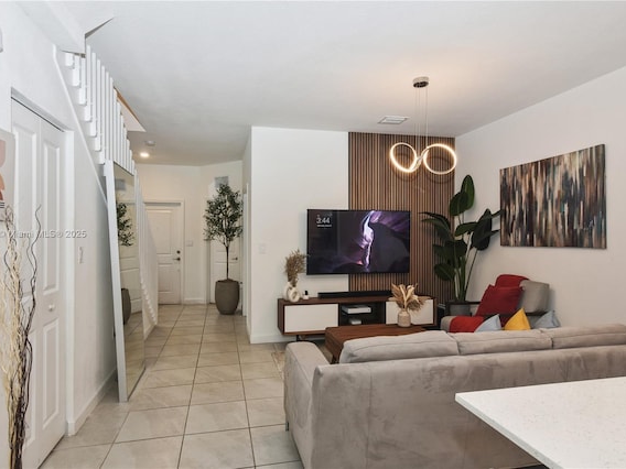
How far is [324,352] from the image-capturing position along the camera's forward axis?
404 centimetres

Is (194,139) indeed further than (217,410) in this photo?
Yes

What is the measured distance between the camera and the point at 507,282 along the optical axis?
389 centimetres

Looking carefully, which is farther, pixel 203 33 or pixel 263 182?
pixel 263 182

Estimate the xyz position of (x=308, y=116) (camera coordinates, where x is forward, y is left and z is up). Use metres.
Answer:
(3.98, 0.06, 1.32)

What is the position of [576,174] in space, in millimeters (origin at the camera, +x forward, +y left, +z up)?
(3300, -2360, 539)

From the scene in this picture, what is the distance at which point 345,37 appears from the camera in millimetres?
2403

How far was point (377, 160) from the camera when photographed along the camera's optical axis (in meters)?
4.79

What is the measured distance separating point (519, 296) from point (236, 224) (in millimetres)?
4289

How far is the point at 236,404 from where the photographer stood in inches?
111

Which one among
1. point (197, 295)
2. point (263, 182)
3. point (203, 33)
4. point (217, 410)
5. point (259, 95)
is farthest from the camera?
point (197, 295)

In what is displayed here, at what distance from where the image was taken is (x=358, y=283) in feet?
15.5

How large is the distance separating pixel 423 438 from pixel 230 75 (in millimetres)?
2867

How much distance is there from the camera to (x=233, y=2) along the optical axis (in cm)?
201

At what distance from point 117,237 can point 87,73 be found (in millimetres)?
1223

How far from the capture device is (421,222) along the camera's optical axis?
4974mm

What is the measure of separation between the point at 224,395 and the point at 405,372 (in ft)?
6.16

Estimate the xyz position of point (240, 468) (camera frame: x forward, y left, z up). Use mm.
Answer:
(2063, 424, -1369)

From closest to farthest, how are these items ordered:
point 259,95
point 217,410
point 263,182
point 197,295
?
1. point 217,410
2. point 259,95
3. point 263,182
4. point 197,295

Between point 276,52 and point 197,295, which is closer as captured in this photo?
point 276,52

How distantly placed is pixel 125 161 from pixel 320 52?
2118mm

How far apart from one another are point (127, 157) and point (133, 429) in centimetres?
243

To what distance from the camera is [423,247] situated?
498 centimetres
